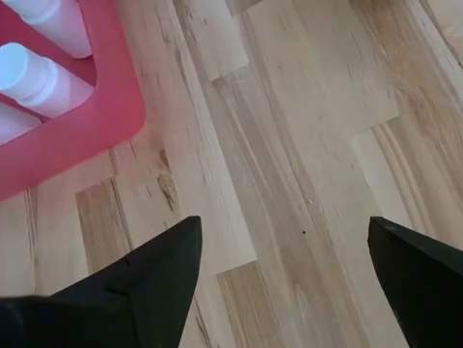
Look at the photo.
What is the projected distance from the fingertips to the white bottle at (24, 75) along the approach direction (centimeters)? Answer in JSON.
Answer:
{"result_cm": 12.4}
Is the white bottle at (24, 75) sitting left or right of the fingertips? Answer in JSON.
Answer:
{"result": "left"}
